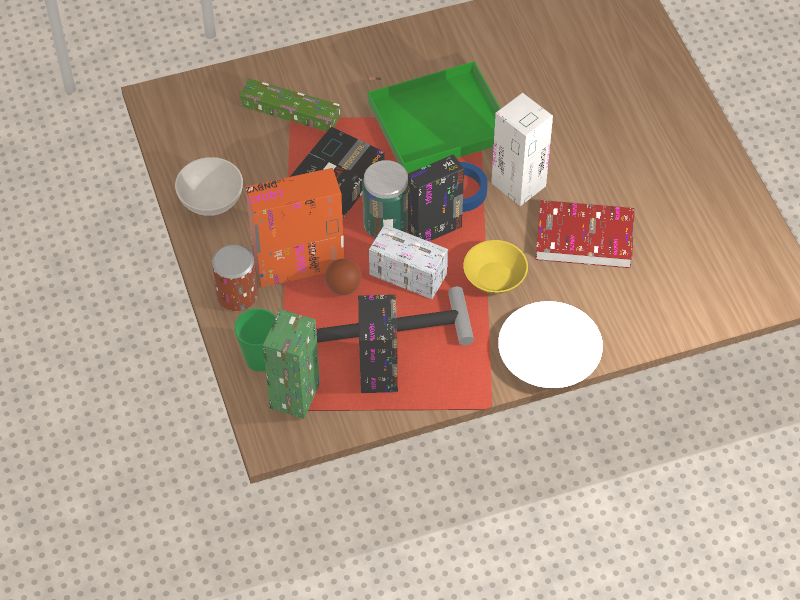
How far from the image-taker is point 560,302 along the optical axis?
10.966 ft

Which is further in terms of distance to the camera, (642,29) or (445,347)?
(642,29)

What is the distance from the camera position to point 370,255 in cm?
335.3

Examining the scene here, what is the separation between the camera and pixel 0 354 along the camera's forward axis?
4144mm

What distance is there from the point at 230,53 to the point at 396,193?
144.4 centimetres

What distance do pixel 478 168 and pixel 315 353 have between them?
0.562m

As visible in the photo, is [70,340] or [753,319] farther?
[70,340]

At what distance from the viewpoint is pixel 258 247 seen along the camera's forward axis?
3288mm

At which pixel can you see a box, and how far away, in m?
(291, 363), 3.092 m

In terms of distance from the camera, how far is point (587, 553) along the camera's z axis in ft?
12.658

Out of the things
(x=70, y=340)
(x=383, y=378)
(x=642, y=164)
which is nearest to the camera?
(x=383, y=378)

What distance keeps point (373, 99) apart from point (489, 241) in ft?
1.400

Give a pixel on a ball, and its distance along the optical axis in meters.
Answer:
(343, 277), 3.327 meters

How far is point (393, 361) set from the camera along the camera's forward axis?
317.7cm

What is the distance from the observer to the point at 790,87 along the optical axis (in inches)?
180.58

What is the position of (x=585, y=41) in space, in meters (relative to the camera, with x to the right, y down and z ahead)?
(0.371, -0.517, 3.735)

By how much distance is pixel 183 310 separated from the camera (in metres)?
4.210

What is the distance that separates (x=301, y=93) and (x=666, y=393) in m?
1.089

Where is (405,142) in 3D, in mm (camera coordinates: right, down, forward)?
(11, -302, 3579)
